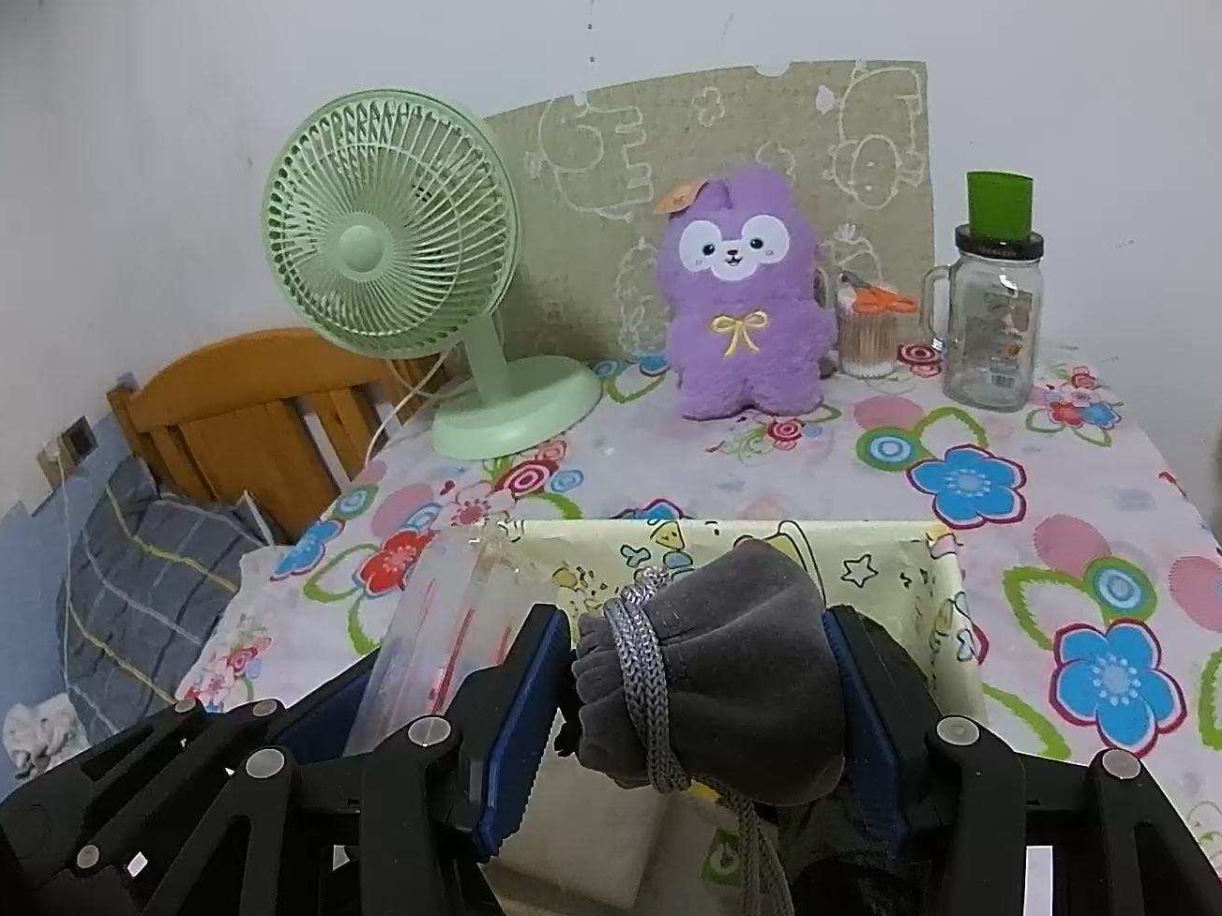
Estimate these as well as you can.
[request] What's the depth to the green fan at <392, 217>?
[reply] Depth: 0.325 meters.
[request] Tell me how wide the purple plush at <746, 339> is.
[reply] Probably around 0.118 meters.
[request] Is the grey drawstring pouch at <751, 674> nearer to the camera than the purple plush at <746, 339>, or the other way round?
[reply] Looks like the grey drawstring pouch.
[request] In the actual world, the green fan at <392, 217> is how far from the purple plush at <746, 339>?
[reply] Approximately 0.278 meters.
